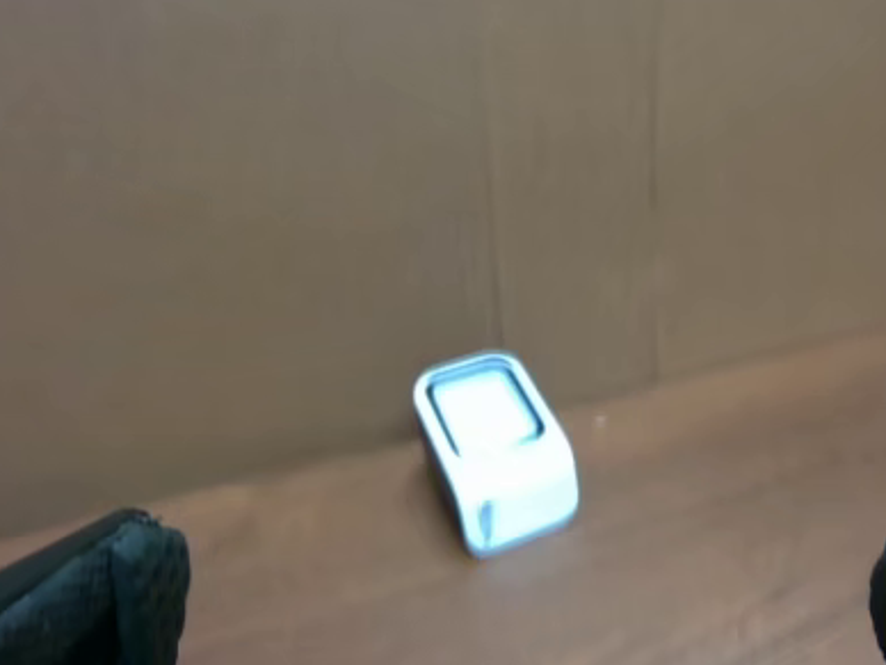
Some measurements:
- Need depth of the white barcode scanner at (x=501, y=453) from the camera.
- about 20.6 inches
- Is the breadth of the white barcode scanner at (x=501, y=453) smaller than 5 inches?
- yes
